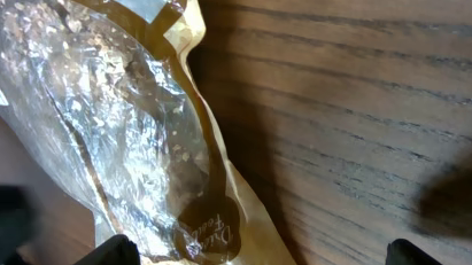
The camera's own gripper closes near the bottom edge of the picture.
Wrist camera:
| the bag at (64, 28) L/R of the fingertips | Left |
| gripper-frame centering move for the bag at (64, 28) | 0.053 m left, then 0.053 m up |
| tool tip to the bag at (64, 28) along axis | 0.024 m |
